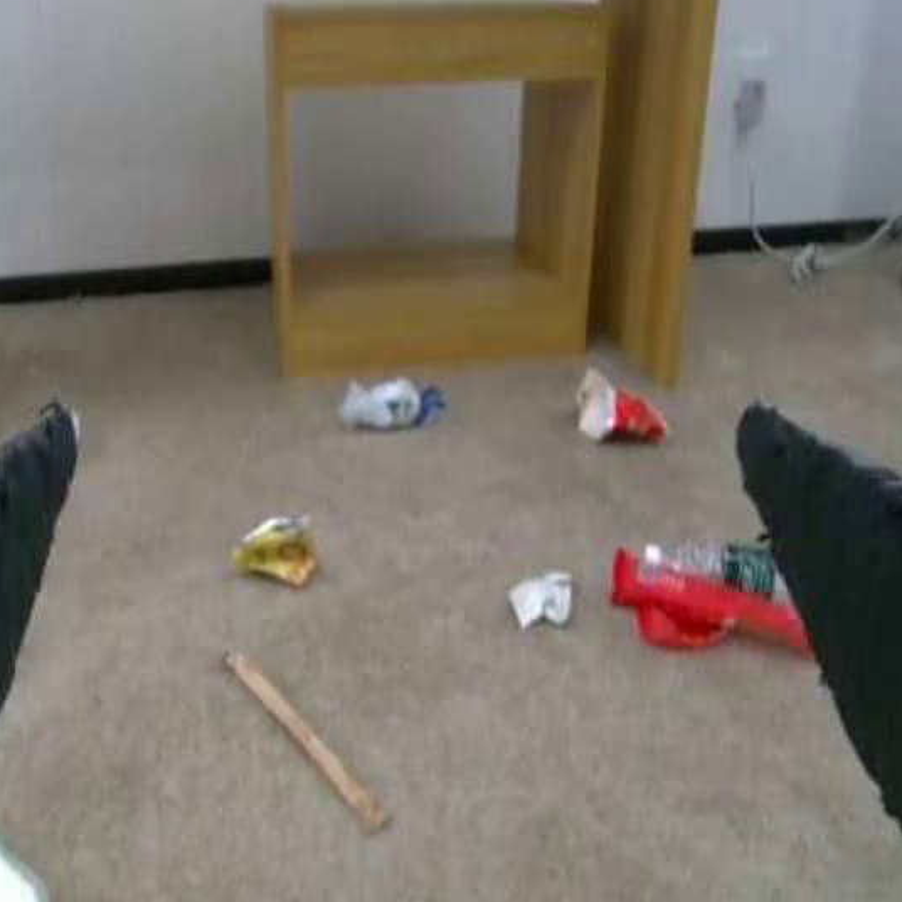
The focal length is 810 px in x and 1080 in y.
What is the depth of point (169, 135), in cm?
179.3
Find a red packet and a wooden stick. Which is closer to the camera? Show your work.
Red packet: at (699, 603), depth ≈ 88.8 cm
Wooden stick: at (305, 739), depth ≈ 77.9 cm
Comparison: 77.9 < 88.8
Answer: wooden stick
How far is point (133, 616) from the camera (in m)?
0.947
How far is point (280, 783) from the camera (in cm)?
74.9
